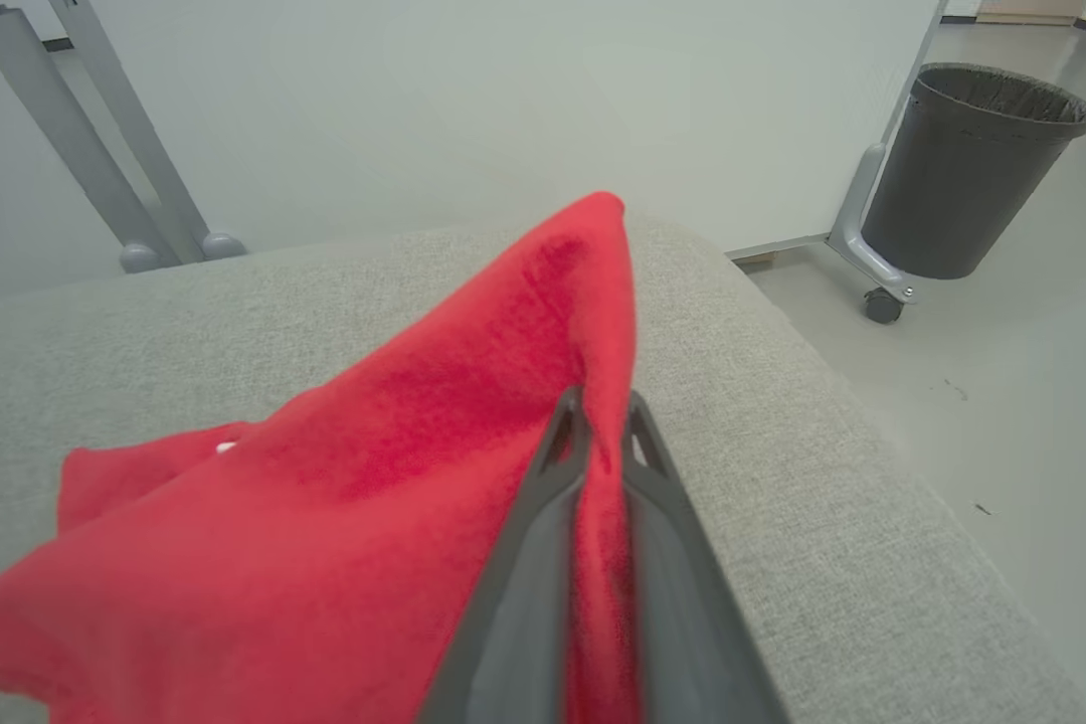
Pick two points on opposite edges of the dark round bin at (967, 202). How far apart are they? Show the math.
Real size ≈ 35.5 cm
Opposite edges: (941, 278), (1013, 73)
Apparent size = √((1013 - 941)² + (278 - 73)²) = 217 px
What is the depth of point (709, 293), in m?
0.313
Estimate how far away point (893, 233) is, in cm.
90.5
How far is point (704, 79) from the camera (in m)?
0.626
